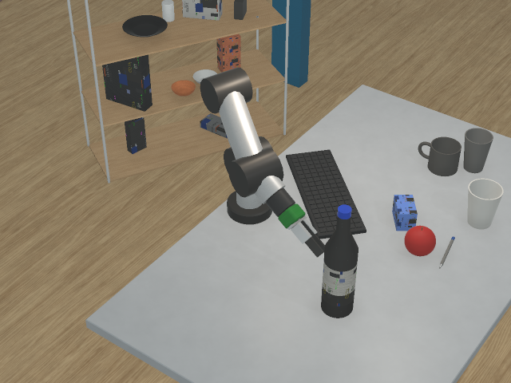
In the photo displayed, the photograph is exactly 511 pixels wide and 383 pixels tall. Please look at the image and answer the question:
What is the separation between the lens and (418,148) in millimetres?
2608

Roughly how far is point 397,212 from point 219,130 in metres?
2.004

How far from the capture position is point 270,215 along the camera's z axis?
7.983 feet

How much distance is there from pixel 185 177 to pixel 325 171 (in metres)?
1.579

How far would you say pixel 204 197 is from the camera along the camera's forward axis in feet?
12.967

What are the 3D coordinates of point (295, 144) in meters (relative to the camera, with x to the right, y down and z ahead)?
(0.118, -0.136, 2.693)

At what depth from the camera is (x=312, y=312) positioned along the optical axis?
7.118ft

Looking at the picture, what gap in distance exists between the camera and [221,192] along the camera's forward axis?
397.8 centimetres

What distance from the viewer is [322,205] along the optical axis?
2.450 metres

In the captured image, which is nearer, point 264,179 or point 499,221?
point 264,179

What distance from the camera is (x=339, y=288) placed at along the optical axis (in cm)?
209.4

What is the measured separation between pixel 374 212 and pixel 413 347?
1.558 ft

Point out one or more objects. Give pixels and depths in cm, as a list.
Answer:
- bottle (339, 268): 205.5 cm
- mug (442, 155): 253.4 cm

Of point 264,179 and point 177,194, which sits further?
point 177,194

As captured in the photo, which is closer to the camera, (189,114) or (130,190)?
(130,190)

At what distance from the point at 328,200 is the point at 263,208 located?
183 millimetres

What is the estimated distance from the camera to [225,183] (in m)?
4.026

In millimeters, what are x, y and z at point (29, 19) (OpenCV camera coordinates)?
(-1269, -968, 5188)
